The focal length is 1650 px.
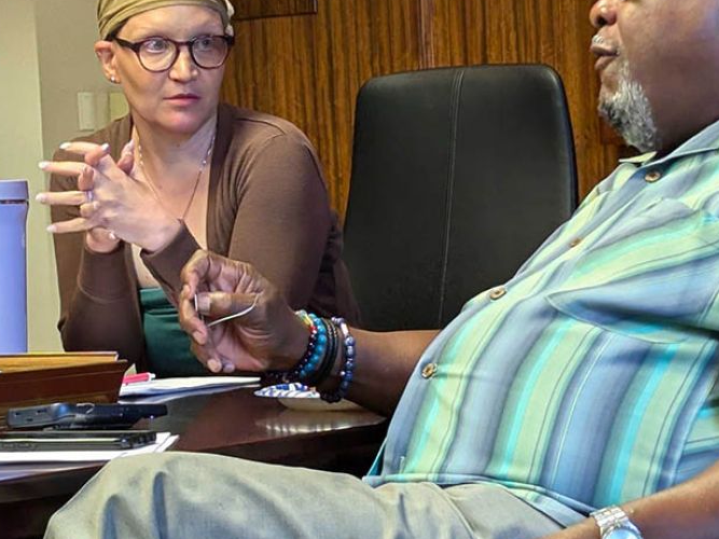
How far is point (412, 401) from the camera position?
1630 mm

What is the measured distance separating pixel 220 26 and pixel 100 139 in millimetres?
327

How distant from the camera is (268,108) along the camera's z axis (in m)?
4.23

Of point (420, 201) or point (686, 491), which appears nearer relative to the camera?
point (686, 491)

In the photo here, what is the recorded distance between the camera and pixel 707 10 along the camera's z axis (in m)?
1.80

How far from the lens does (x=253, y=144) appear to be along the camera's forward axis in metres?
2.75

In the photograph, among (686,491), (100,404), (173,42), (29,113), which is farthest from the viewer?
(29,113)

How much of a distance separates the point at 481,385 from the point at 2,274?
0.61 meters

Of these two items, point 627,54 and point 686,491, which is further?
point 627,54

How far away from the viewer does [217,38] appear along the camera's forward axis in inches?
108

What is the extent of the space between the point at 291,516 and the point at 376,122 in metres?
1.72

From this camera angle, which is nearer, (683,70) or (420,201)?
(683,70)

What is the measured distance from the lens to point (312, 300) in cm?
275

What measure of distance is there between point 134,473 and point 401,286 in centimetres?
167

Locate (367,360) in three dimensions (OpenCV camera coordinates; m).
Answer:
(0.01, 0.10, 1.88)

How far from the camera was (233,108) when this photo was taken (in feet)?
9.48

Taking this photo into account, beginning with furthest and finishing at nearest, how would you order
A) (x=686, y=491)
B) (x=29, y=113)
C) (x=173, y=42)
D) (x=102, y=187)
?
(x=29, y=113) > (x=173, y=42) > (x=102, y=187) > (x=686, y=491)

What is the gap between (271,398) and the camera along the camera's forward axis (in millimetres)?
1980

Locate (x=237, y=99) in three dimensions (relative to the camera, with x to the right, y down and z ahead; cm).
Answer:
(-32, -44, 428)

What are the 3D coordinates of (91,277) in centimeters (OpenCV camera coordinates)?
(-41, 1, 253)

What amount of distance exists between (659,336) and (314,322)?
49 cm

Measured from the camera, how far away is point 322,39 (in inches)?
164

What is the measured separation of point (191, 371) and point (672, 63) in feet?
3.38
